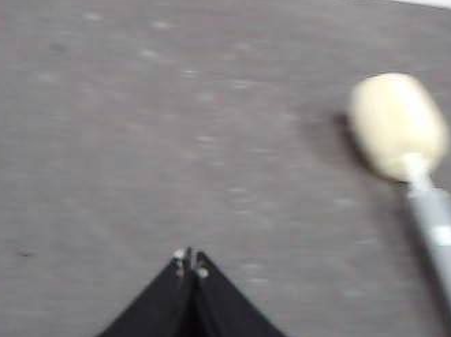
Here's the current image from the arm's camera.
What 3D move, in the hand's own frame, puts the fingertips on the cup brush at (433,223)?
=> Right by 0.140 metres; down by 0.094 metres; forward by 0.206 metres.
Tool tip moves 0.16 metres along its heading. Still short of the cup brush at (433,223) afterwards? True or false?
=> True.
